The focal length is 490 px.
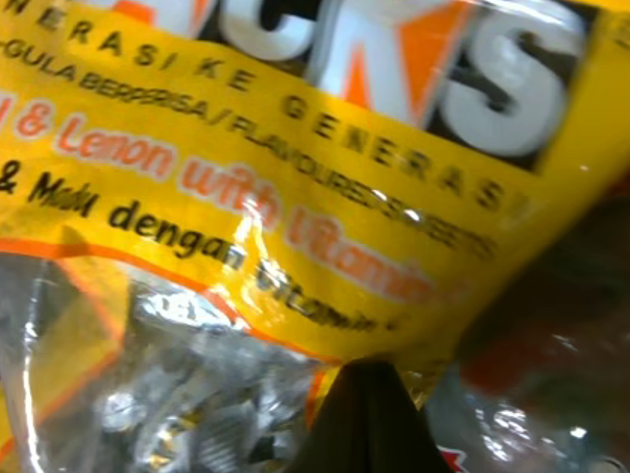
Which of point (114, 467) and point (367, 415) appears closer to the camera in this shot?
point (367, 415)

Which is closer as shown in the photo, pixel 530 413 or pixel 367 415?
pixel 367 415

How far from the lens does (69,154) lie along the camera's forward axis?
0.095m

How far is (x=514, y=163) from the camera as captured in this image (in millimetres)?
84

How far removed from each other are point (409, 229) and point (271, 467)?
51mm

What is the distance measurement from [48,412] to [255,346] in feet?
0.140

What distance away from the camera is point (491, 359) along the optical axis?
9.8 cm

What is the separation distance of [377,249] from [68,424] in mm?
68

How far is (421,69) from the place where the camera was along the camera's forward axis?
0.280 feet

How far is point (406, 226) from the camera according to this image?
0.282ft

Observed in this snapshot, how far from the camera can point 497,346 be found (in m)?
0.098

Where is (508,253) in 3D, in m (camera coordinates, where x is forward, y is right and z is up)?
(0.086, 0.035, -0.003)

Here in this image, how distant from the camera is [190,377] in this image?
0.303 ft

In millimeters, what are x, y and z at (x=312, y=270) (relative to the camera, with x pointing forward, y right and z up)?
(87, 0, -6)

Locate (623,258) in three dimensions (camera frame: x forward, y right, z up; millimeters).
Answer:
(91, 61, -4)

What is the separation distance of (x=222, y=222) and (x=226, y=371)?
0.028 metres

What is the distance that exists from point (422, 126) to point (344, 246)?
0.084 ft

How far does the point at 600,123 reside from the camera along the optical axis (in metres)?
0.083

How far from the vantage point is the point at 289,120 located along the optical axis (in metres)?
0.089

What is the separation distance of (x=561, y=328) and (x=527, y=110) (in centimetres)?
4.5
